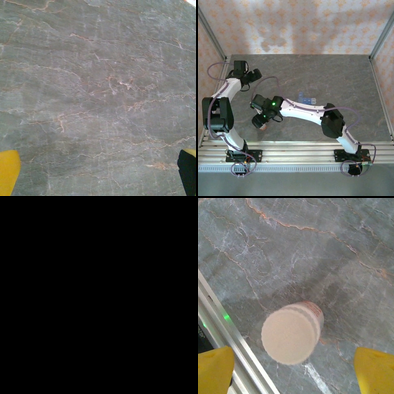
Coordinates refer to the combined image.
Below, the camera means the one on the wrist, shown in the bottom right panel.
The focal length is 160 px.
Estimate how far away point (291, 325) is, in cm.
11.2
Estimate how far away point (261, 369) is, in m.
0.209
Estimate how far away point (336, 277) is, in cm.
18.4
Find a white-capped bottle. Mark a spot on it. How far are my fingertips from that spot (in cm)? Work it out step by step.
Where the fingertips would meet: at (293, 354), depth: about 9.3 cm
White-capped bottle: at (289, 334), depth: about 11.3 cm
Forward = object depth - fingertip depth = 11.3 - 9.3 = 2.0 cm
Right of the fingertips: about -0.3 cm
Down from the fingertips: about -0.7 cm
Distance = sqrt(forward^2 + right^2 + down^2) = sqrt(2.0^2 + (-0.3)^2 + (-0.7)^2) = 2.1 cm
